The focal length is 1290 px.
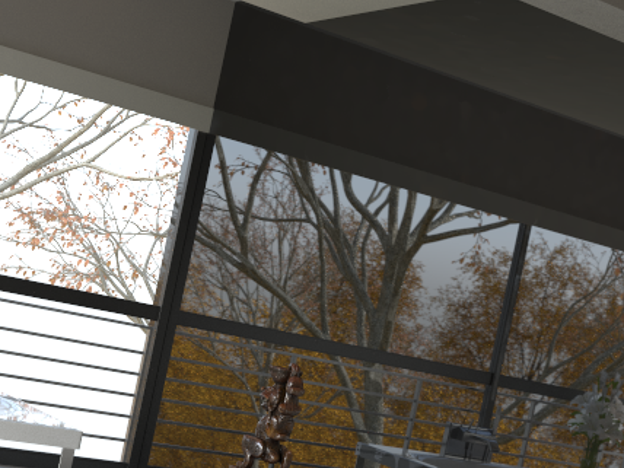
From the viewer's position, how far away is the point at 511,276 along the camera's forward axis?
5259 mm

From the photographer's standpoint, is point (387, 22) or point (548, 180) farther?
point (387, 22)

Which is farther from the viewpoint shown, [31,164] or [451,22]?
[31,164]

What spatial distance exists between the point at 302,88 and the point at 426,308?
187 cm

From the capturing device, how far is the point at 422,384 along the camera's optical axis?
5609mm

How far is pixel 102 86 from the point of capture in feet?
25.0

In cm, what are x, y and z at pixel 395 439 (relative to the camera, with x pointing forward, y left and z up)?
(569, -37, -91)

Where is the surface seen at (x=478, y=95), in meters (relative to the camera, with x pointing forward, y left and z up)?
(5.71, -0.73, 0.60)

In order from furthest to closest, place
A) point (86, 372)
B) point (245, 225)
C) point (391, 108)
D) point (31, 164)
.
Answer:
1. point (31, 164)
2. point (86, 372)
3. point (245, 225)
4. point (391, 108)

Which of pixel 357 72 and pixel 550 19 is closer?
pixel 550 19

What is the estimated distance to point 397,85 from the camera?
20.7 ft

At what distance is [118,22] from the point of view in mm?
7681

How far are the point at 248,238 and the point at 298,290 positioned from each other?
2.30 ft

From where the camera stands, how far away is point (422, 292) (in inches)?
227

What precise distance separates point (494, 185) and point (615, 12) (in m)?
1.54

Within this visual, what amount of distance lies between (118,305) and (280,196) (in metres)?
1.39

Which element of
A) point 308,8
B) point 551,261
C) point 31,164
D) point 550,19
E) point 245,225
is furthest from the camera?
point 31,164

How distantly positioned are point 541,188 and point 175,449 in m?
3.19

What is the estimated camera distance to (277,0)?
22.5 ft

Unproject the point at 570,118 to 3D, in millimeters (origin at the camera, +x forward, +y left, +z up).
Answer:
(5160, -1028, 455)

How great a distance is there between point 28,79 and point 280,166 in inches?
60.6

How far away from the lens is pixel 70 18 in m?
7.53

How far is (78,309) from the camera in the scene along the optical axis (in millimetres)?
9533
